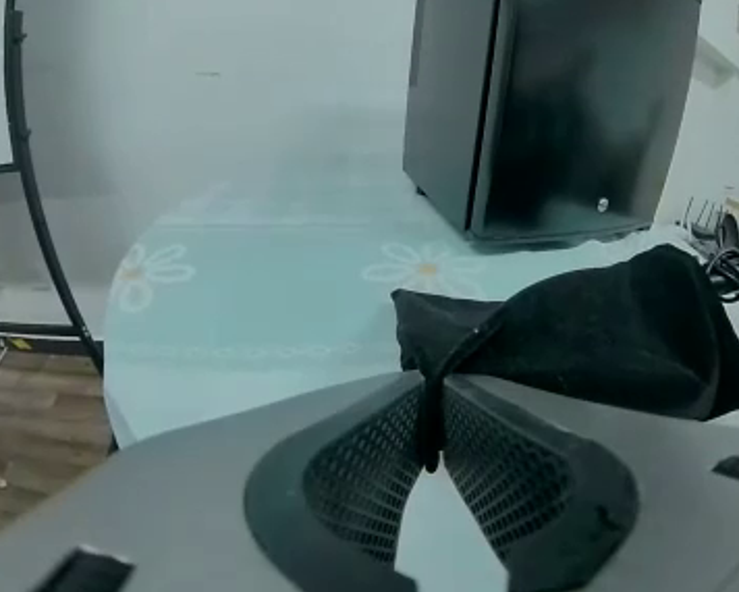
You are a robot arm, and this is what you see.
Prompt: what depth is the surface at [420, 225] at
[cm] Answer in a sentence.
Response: The photo places the surface at [420, 225] at a depth of 48.3 cm.

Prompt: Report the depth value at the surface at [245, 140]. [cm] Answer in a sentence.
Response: The surface at [245, 140] has a depth from the camera of 79.8 cm.

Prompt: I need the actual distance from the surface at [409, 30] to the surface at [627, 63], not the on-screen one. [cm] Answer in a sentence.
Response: distance from the surface at [409, 30] to the surface at [627, 63] is roughly 66.1 cm

